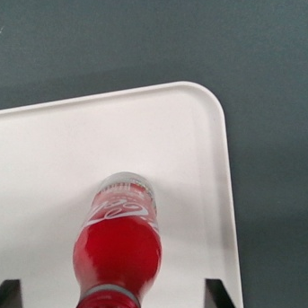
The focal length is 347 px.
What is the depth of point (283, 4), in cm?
27.9
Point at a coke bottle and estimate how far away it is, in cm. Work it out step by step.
Location: (116, 259)
Opposite edges: (75, 274), (155, 279)
Size in the image = √((155 − 75)² + (279 − 274)²) = 80 px
True size ≈ 4.0 cm
Distance from the camera = focal length × true size / size in the image = 347 × 4.0 / 80 = 17.4 cm
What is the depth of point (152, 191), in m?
0.30
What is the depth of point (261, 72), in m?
0.29
